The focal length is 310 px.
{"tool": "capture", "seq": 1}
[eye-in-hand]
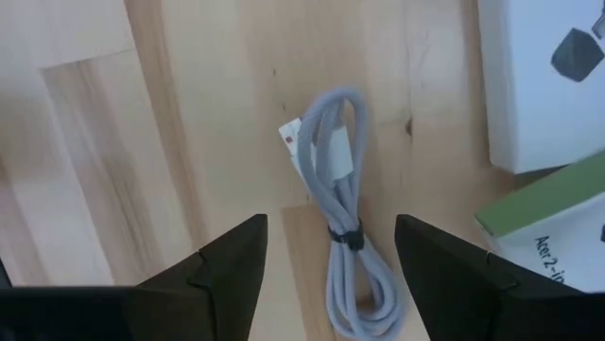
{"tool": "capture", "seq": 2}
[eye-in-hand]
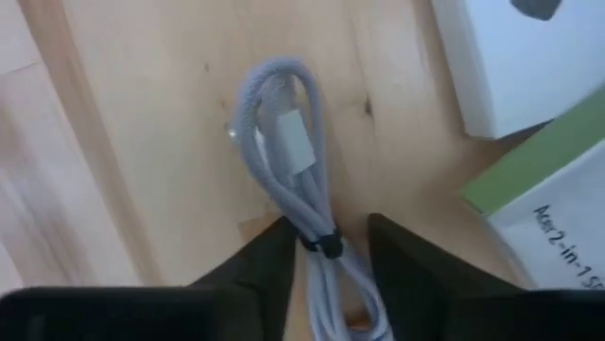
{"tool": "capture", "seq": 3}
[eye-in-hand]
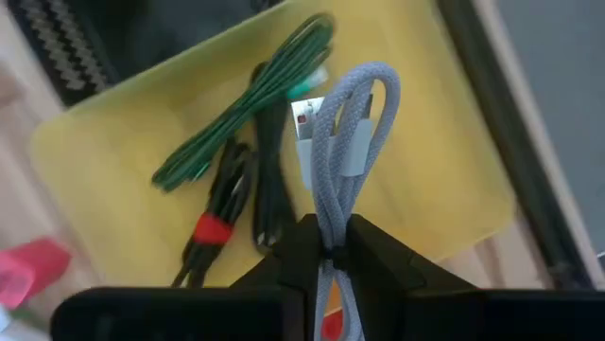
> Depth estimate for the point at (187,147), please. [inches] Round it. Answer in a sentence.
Looking through the camera, the point at (187,147) is about 9 inches away.
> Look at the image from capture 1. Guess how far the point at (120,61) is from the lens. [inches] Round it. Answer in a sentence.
The point at (120,61) has a depth from the camera of 5 inches.
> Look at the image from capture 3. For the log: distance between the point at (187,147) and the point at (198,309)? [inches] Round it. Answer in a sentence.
The point at (198,309) lies at a distance from the point at (187,147) of about 8 inches.
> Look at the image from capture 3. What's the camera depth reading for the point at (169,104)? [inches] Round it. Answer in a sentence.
The z-distance from the camera to the point at (169,104) is 9 inches.
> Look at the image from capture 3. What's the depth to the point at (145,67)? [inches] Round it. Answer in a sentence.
The photo places the point at (145,67) at a depth of 9 inches.
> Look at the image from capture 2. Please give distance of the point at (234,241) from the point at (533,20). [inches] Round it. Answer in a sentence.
The vector from the point at (234,241) to the point at (533,20) has a length of 4 inches.
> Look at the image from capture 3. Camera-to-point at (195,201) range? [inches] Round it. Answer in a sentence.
In camera coordinates, the point at (195,201) has a depth of 10 inches.
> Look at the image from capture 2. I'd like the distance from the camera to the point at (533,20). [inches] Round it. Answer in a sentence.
The camera is separated from the point at (533,20) by 3 inches.
